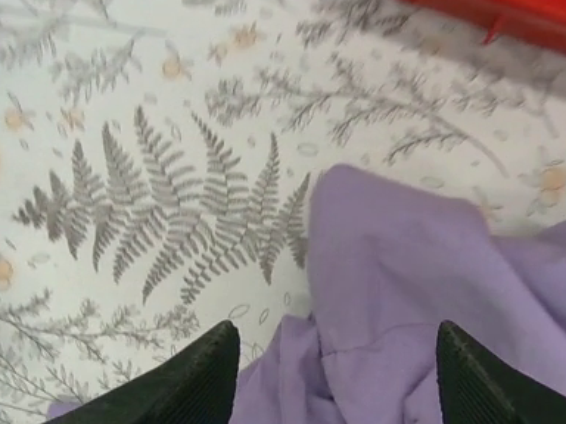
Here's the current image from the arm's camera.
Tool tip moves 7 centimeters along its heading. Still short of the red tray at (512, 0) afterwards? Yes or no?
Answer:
yes
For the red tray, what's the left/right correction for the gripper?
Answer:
right: 6.6 centimeters
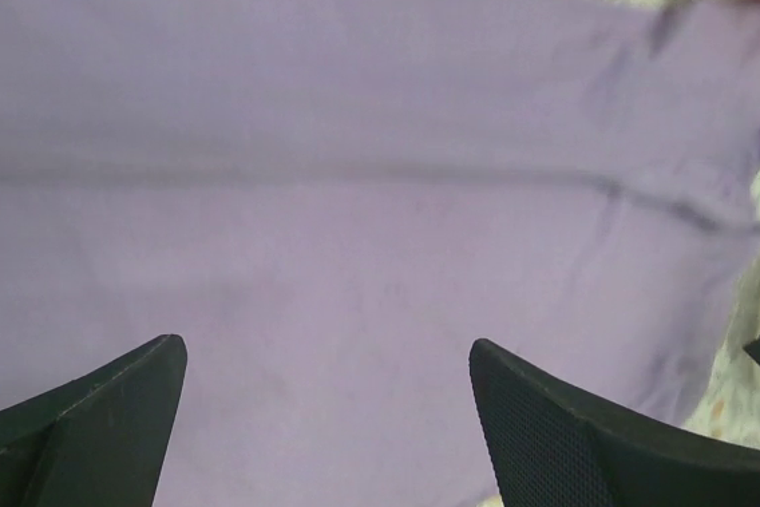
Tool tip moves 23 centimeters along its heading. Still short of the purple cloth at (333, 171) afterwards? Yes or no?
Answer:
no
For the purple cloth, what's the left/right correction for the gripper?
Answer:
right: 0.3 centimeters
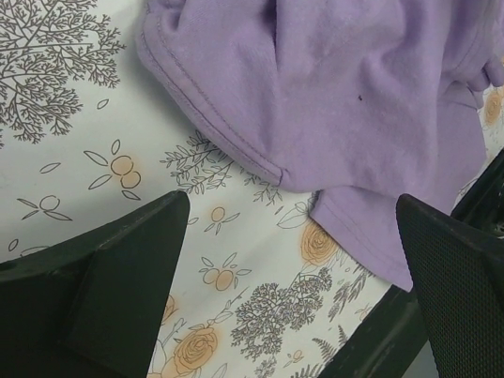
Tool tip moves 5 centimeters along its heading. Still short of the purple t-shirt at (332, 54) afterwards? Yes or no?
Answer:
yes
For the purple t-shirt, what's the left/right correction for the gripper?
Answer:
right: 2.3 centimeters
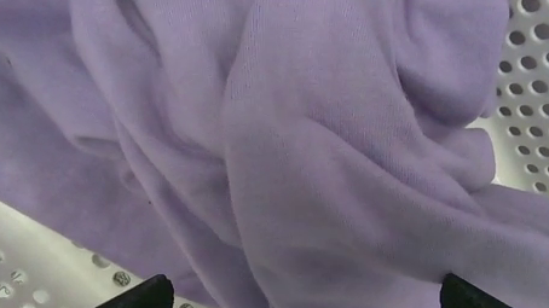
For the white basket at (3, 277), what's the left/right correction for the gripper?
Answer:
left: 10.9 centimeters
